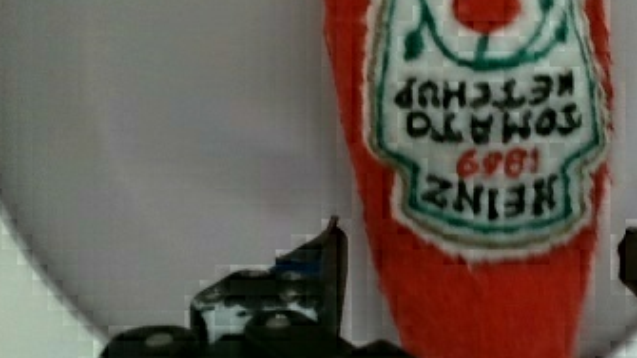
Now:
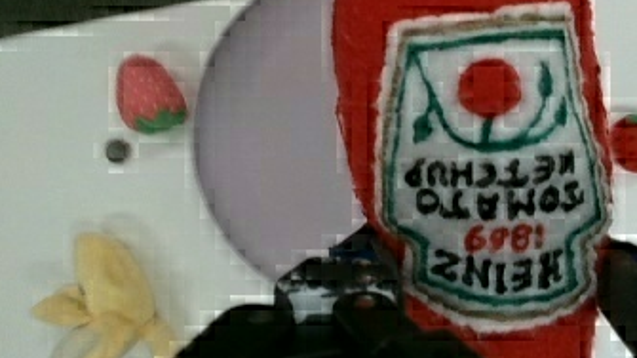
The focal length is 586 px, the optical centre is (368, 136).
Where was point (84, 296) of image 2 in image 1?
out of view
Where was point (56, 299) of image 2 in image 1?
out of view
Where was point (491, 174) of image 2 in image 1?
moved
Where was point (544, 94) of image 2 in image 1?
moved
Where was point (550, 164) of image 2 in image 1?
moved
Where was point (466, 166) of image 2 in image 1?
moved
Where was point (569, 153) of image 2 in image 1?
moved
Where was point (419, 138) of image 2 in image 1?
moved
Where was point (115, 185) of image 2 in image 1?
out of view
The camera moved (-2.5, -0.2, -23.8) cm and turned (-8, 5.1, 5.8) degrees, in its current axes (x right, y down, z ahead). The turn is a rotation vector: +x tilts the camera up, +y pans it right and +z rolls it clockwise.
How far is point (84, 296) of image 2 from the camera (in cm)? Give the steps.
In image 1: out of view, so can't triangulate
Depth ≈ 41.2 cm
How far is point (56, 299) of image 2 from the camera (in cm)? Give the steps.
In image 1: out of view, so can't triangulate
Depth ≈ 41.2 cm
